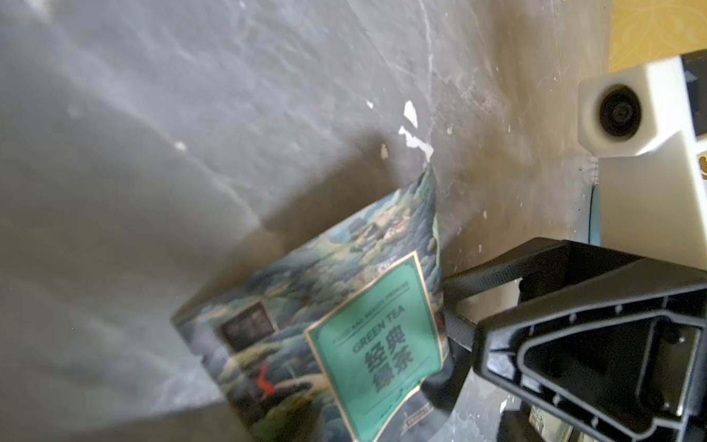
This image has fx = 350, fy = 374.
The distance from the camera to the green label near (373, 357) is 0.111 m.
The distance from the camera to the surface at (631, 290) is 0.099 m.
The distance from the camera to the surface at (692, 33) is 0.526 m.
